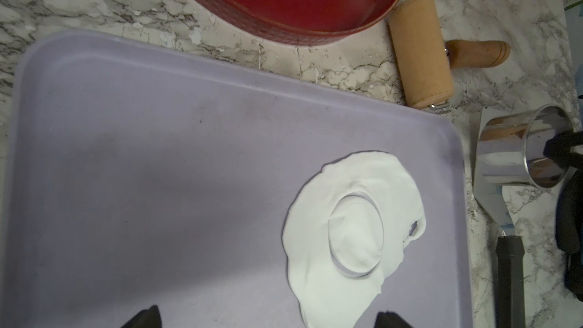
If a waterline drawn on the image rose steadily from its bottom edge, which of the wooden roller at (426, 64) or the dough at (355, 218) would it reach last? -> The wooden roller.
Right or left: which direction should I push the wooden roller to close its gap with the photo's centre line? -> Left.
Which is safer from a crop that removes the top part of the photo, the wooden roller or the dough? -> The dough.
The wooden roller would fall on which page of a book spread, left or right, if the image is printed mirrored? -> Left.
